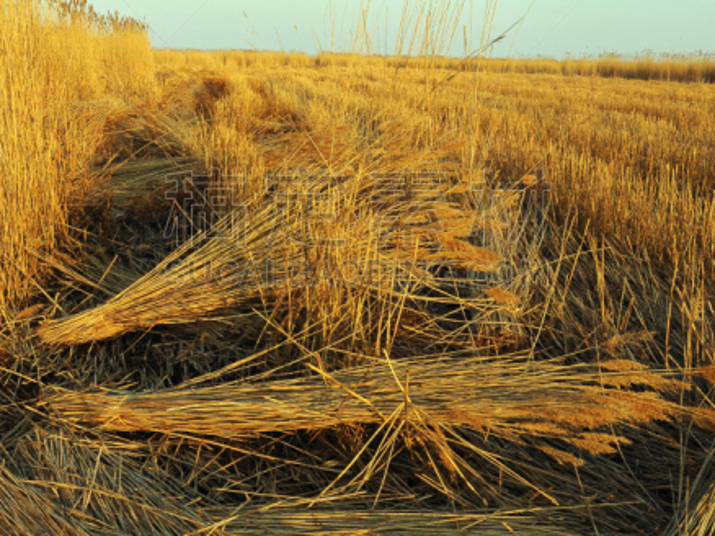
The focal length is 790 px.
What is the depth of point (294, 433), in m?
2.36
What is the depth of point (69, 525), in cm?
184.9
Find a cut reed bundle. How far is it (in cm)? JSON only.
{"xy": [397, 401], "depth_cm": 230.4}
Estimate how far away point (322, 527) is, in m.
1.98
